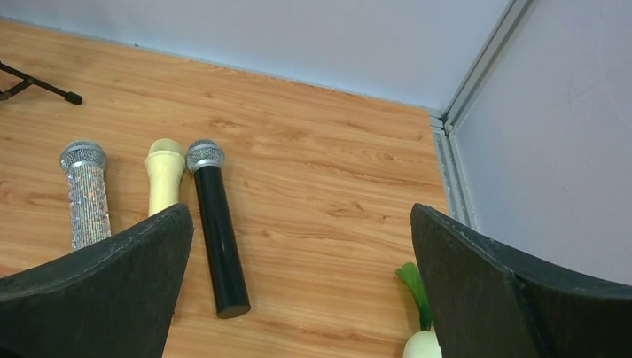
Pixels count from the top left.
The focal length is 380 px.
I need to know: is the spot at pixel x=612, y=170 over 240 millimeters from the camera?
Yes.

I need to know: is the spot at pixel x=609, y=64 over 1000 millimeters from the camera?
No.

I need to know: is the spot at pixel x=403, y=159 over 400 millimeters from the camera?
Yes.

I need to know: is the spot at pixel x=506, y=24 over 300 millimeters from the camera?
Yes.

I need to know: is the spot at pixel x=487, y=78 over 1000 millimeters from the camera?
No.

